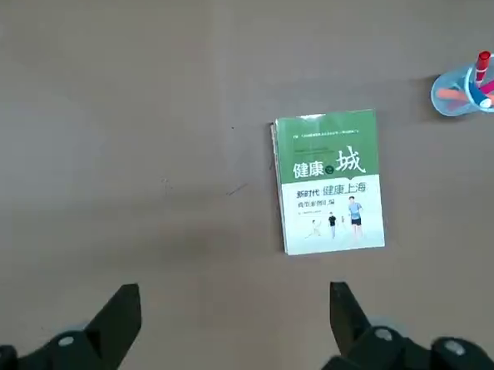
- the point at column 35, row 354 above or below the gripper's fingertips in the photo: below
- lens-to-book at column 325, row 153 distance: 55.3 cm
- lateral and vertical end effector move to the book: right 12.7 cm, up 4.0 cm
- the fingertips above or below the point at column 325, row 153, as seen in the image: below
